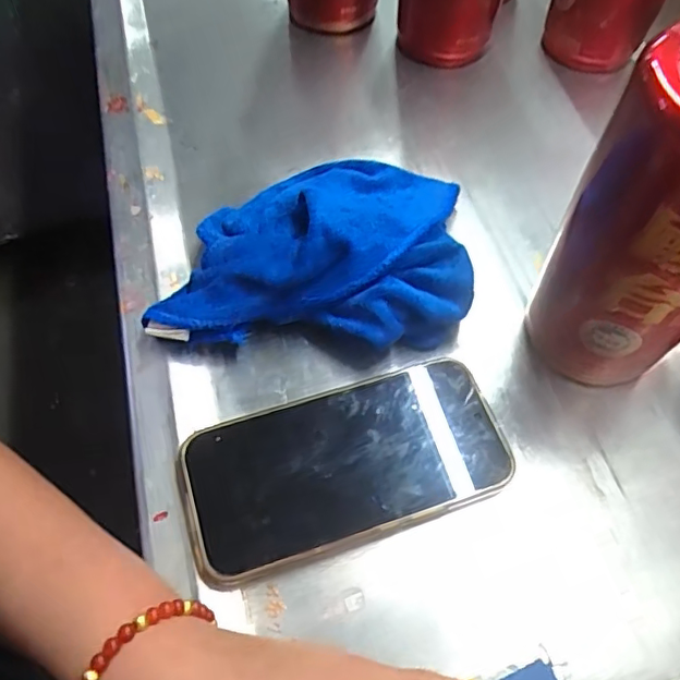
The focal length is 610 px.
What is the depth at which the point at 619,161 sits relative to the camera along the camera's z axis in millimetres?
251

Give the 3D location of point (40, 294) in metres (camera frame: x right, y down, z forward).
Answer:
(-0.601, -0.091, 1.222)

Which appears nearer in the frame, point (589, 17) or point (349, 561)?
point (349, 561)

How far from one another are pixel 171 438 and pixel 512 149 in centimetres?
30.3

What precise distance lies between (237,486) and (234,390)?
0.197 ft

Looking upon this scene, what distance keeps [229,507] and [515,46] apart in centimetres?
40.2

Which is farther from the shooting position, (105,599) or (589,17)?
(589,17)

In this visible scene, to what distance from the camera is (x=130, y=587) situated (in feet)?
0.813

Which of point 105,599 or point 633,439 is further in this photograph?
point 633,439

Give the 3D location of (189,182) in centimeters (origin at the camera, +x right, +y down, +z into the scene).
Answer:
(-10.5, -11.0, 42.3)

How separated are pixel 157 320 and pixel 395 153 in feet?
0.707

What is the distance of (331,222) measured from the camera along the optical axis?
0.318 metres

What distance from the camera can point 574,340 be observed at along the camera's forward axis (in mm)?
309

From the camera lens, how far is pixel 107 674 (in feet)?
0.706

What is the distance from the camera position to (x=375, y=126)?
0.437 meters

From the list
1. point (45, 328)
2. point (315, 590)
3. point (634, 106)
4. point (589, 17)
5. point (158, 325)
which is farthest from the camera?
point (45, 328)

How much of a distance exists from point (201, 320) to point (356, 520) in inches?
5.29

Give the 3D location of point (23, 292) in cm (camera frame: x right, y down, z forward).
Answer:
(-63.4, -9.5, 121.8)

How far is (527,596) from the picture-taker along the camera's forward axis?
41.5 centimetres

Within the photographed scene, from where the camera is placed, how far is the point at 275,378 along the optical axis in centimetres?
33.8

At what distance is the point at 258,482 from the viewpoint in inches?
11.74

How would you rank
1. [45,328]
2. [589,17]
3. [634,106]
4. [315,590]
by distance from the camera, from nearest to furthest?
[634,106] → [315,590] → [589,17] → [45,328]

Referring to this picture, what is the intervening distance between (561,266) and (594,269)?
0.094ft
